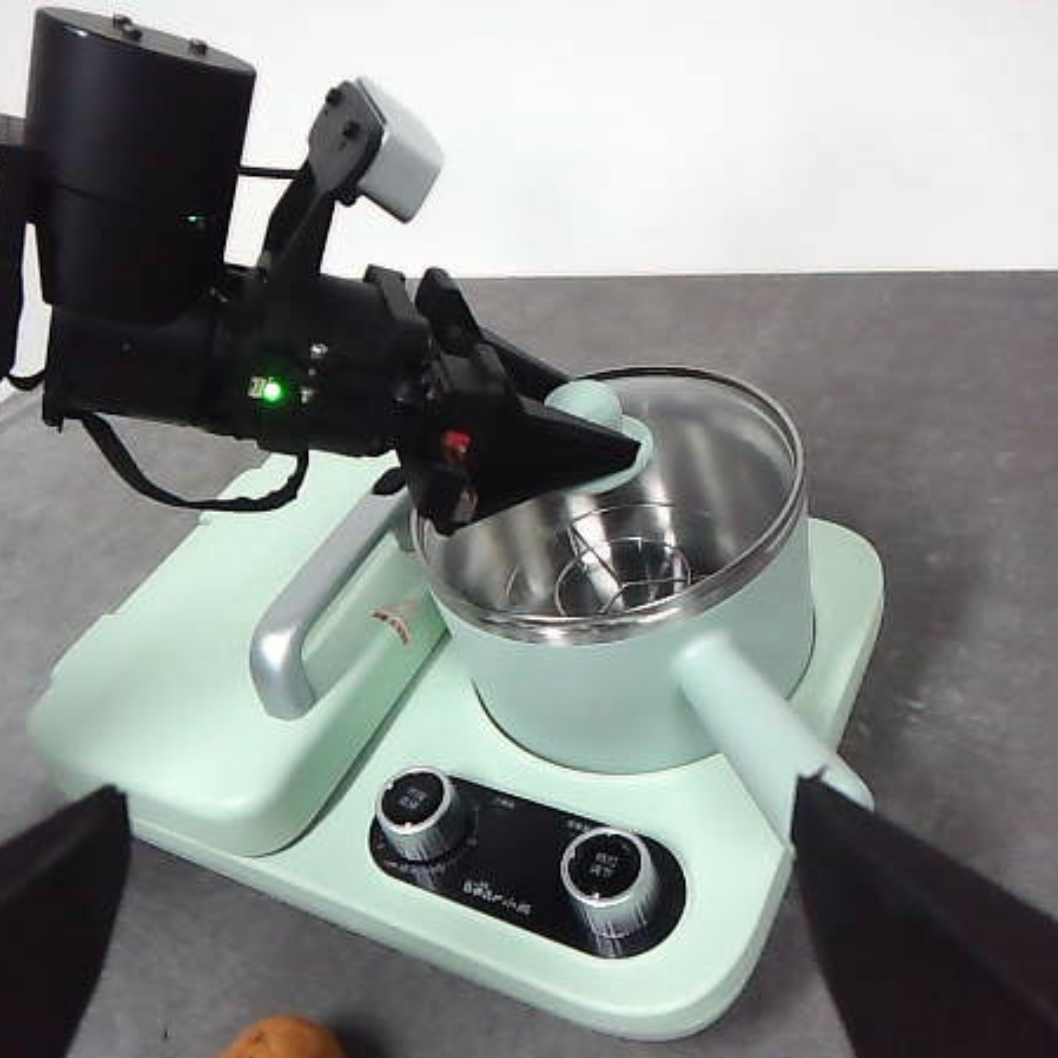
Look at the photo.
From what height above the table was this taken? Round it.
Approximately 41 cm
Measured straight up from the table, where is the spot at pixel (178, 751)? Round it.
Approximately 9 cm
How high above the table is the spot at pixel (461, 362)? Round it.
Approximately 23 cm
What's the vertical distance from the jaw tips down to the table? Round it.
Approximately 31 cm
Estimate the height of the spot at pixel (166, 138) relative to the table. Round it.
Approximately 33 cm
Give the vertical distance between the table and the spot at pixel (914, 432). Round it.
Approximately 0 cm
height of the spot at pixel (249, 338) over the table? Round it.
Approximately 26 cm
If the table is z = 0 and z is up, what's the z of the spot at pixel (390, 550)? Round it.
Approximately 11 cm
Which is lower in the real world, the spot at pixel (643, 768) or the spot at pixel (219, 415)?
The spot at pixel (643, 768)
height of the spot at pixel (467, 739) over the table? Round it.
Approximately 5 cm
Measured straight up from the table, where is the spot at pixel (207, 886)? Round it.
Approximately 0 cm
